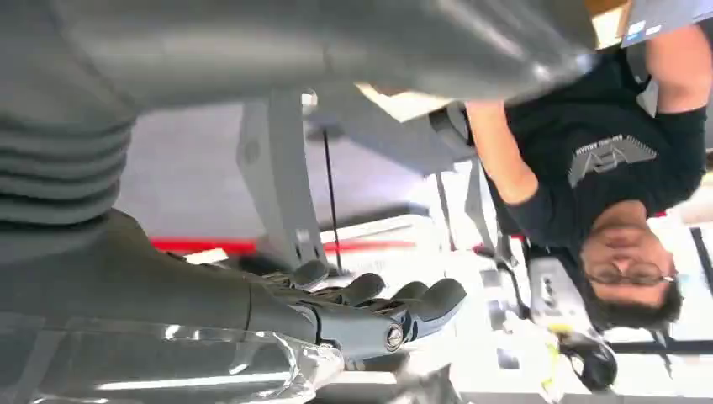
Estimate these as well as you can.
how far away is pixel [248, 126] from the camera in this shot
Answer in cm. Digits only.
141.8
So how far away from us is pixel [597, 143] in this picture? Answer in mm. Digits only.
865
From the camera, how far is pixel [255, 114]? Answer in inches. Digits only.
55.2
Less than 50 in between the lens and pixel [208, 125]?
no
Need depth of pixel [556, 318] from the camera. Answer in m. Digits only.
1.655
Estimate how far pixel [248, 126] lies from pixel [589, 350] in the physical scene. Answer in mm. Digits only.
1800
